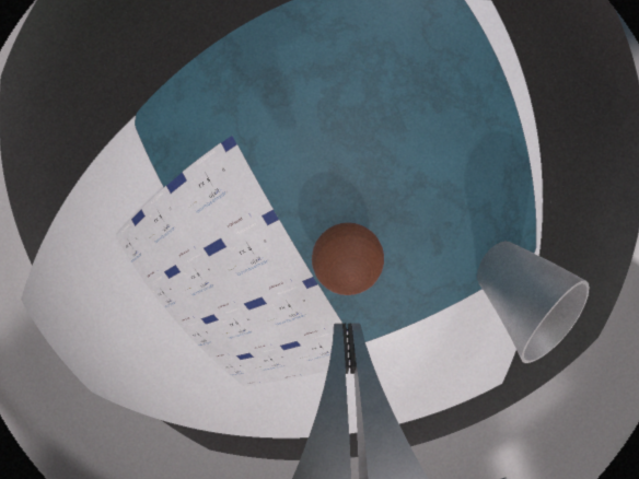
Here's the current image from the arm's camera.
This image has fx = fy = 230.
- Determine if the end effector, advanced 0.2 m along its pointing direction, would still be short of the sheet of paper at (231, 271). Yes or no?
- no
- How far should you strafe to line up with the sheet of paper?
- left: 0.107 m
- What's the horizontal offset of the cup from the tool tip in this view?
- right: 0.154 m
- Should you shift left or right to be lined up with pixel (210, 341)?
- left
- The ball is the target. How far do I shift sideways and vertically to align?
- right: 0.004 m; up: 0.008 m
- Camera view: pixel (171, 252) left or right of the gripper?
- left
- Along the tool's pointing axis, how far past the tip is the cup?
- about 0.019 m
